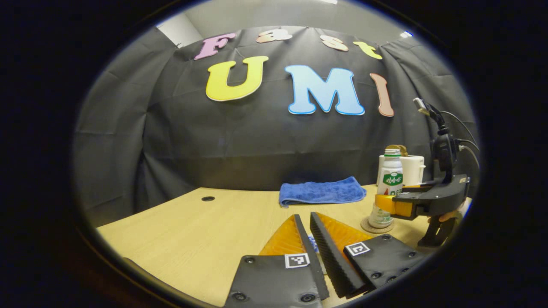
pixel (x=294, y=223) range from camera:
4.7 inches
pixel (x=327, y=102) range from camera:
21.9 inches
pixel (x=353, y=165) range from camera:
22.7 inches
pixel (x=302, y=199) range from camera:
18.1 inches
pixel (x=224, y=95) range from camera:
23.2 inches
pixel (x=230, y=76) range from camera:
23.7 inches
